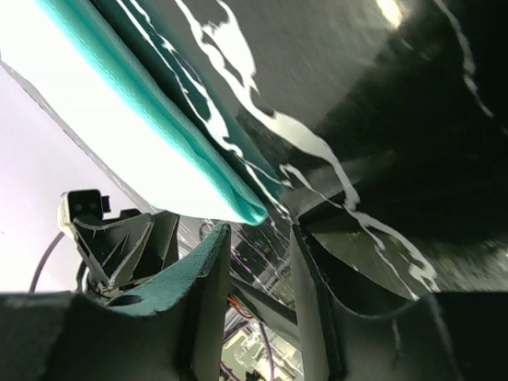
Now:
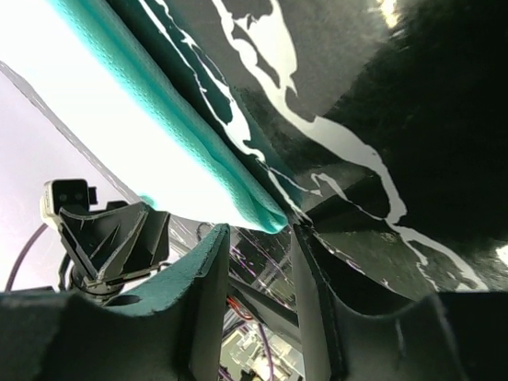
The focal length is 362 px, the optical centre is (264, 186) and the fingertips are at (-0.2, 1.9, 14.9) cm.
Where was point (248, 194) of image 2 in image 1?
[230, 188]
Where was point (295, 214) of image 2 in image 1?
[274, 206]
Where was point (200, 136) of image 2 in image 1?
[184, 134]
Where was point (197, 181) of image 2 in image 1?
[185, 176]
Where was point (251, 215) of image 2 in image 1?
[235, 208]
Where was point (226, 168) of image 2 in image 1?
[209, 163]
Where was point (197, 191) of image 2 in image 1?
[186, 187]
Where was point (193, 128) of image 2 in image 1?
[179, 126]
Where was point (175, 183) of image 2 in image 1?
[167, 180]
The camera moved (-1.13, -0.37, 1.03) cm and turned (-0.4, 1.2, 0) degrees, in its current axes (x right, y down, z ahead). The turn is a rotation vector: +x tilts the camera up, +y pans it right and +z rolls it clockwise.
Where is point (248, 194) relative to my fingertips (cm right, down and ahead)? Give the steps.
Match in image 1: (230, 188)
Lens distortion: small
Corrected for the turn = (230, 188) rotated by (0.4, -1.2, 0) degrees = (222, 185)
Disparity in x = 222 - 248 = -26 px
Pixels from centre = 222 - 264 = -42 px
Depth = (focal length × move right - pixels from centre × move ahead) / disparity = (362 × (-1.13) - (-42) × 1.03) / (-26) = (-409.06 - (-43.26)) / (-26) = -365.8 / (-26) = 14.1 cm
Right of the camera = (x - centre x) × depth / focal length = (248 - 264) × 14.1 / 362 = -0.6 cm
Down from the camera = (y - centre y) × depth / focal length = (194 - 186) × 14.1 / 362 = 0.3 cm
Offset = (right, down, depth) - fingertips = (-0.6, 0.3, 14.1) - (-0.2, 1.9, 14.9) = (-0.4, -1.6, -0.8) cm
Would closing now pinch that exact spot? maybe
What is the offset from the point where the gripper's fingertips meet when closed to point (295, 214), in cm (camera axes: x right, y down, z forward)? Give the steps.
Match in image 1: (274, 206)
Lens distortion: small
Corrected for the turn = (274, 206) rotated by (0.4, -1.2, 0) degrees = (266, 203)
Disparity in x = 266 - 295 = -29 px
Pixels from centre = 266 - 264 = 2 px
Depth = (focal length × move right - pixels from centre × move ahead) / disparity = (362 × (-1.13) - 2 × 1.03) / (-29) = (-409.06 - 2.06) / (-29) = -411.12 / (-29) = 14.2 cm
Right of the camera = (x - centre x) × depth / focal length = (295 - 264) × 14.2 / 362 = 1.2 cm
Down from the camera = (y - centre y) × depth / focal length = (214 - 186) × 14.2 / 362 = 1.1 cm
Offset = (right, down, depth) - fingertips = (1.2, 1.1, 14.2) - (-0.2, 1.9, 14.9) = (1.4, -0.8, -0.7) cm
Would closing now pinch that exact spot? maybe
